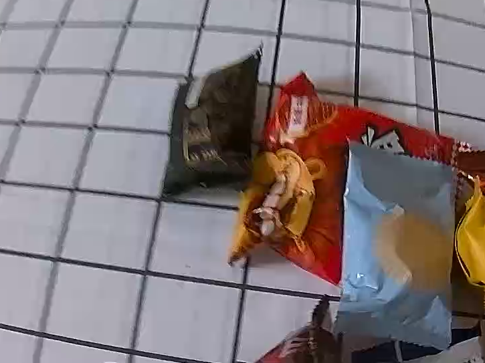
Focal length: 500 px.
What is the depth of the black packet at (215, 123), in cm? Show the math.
Real size ≈ 4.0 cm
Edge pixels: (170, 121), (255, 125)
Size in pixels = √((255 - 170)² + (125 - 121)²) = 85 px
Depth = focal length · real size / size in pixels = 500 · 4.0 / 85 = 23.5 cm
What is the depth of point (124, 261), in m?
0.24
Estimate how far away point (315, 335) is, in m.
0.20
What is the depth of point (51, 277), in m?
0.24
